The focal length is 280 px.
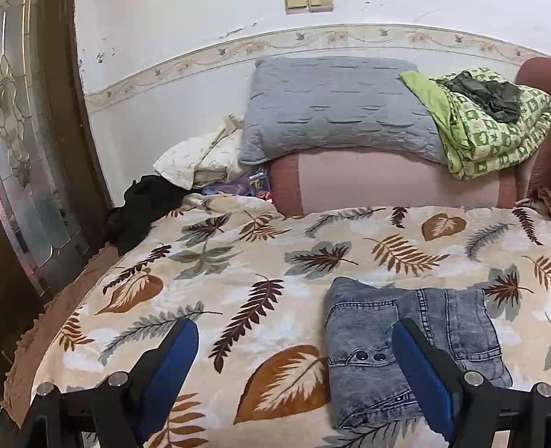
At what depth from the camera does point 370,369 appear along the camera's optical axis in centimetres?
27.8

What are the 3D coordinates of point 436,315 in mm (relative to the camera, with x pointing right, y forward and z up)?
(227, 333, -126)

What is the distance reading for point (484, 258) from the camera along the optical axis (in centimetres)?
48.1

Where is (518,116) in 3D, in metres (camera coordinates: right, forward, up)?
(0.684, 0.532, 0.333)

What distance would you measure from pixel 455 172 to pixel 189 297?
72.7cm

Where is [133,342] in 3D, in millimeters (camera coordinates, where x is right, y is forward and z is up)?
(-257, 419, -204)

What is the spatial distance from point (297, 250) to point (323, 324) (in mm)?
231

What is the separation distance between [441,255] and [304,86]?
61.7cm

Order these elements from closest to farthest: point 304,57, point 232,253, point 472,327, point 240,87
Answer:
point 472,327 < point 232,253 < point 304,57 < point 240,87

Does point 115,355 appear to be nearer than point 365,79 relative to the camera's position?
Yes

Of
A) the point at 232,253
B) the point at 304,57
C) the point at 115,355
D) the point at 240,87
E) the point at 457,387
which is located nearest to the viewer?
the point at 457,387

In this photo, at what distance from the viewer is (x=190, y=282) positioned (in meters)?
0.560

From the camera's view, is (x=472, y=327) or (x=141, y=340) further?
(x=141, y=340)

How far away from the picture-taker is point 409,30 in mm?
766

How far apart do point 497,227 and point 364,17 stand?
83.9 cm

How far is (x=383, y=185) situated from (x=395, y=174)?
46 mm

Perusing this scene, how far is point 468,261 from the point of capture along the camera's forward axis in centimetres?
48.2

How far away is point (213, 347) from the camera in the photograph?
1.318ft

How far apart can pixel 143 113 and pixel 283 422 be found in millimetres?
1269

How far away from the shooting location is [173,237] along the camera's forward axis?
75.9cm

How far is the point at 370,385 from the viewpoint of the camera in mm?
257

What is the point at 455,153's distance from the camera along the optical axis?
2.053ft
